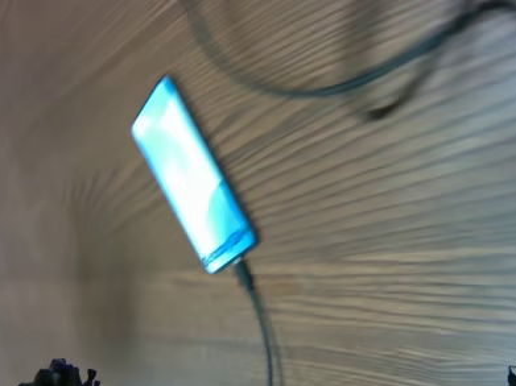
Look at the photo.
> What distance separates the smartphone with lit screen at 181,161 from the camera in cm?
About 36cm.
